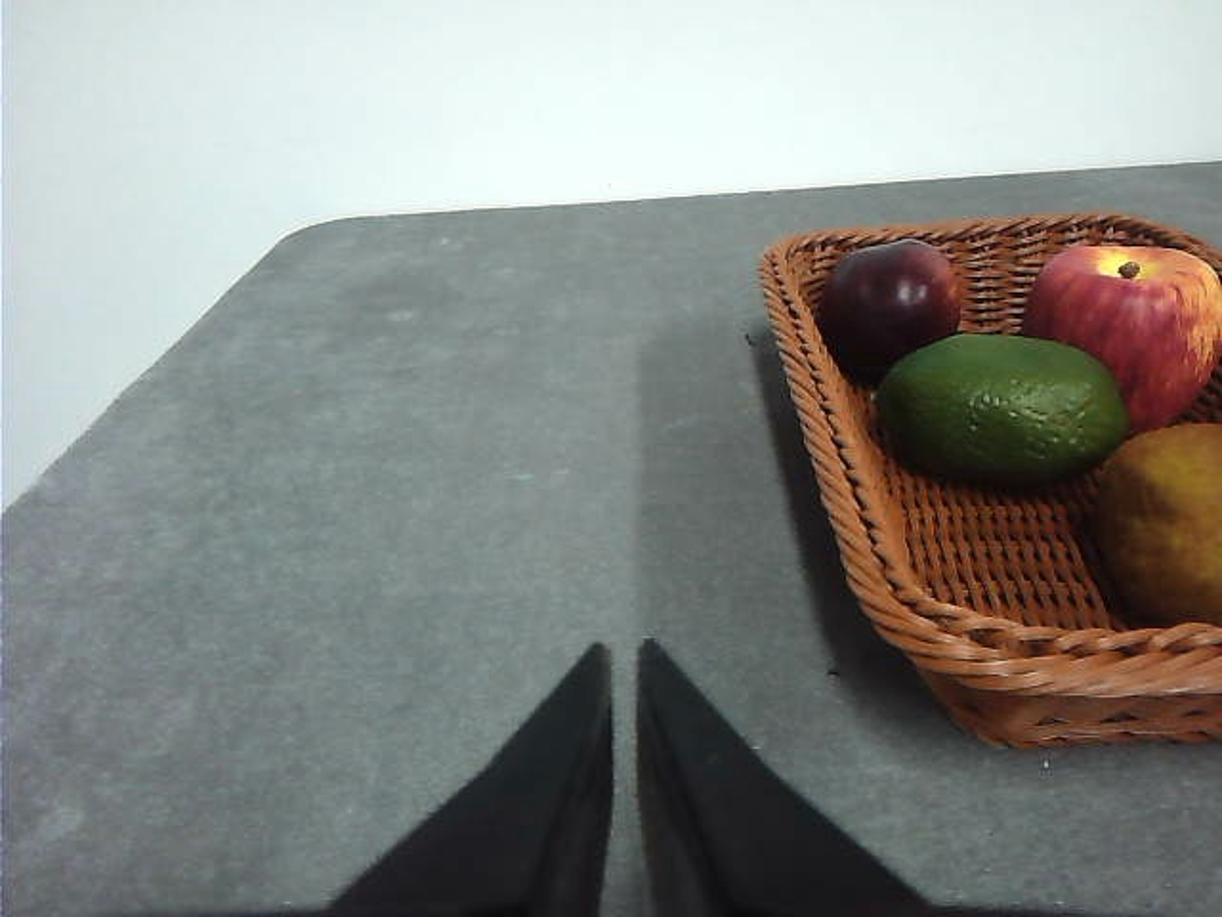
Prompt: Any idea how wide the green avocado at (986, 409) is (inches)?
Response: Looks like 2.1in.

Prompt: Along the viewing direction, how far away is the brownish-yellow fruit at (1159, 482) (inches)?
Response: I'd say 9.8in.

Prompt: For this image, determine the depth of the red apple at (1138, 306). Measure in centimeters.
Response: It's roughly 31.4cm from the lens.

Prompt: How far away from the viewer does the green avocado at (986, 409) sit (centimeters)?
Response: I'd say 29.5cm.

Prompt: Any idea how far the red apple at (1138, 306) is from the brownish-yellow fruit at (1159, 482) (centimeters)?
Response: The distance is about 9.6cm.

